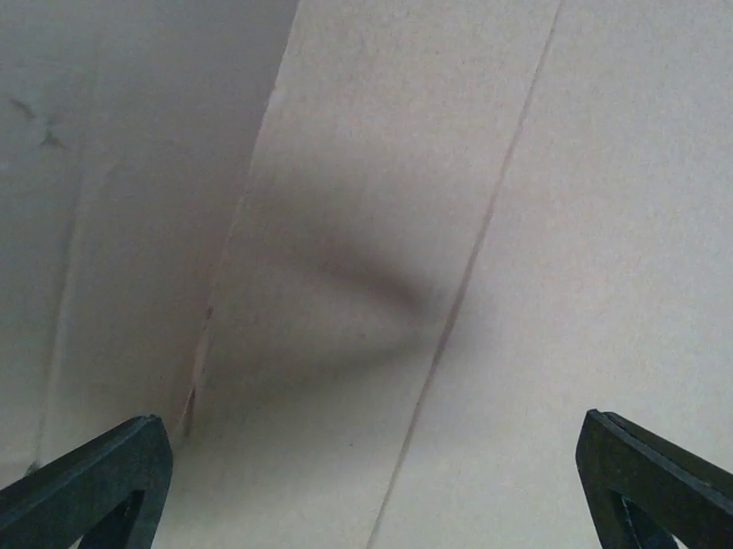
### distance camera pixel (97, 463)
Pixel (97, 463) sits about 0.071 metres away.

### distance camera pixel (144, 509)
Pixel (144, 509) sits about 0.085 metres away.

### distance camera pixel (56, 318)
Pixel (56, 318) sits about 0.130 metres away.

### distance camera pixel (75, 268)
Pixel (75, 268) sits about 0.135 metres away.

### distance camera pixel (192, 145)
Pixel (192, 145) sits about 0.156 metres away.

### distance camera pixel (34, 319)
Pixel (34, 319) sits about 0.128 metres away.

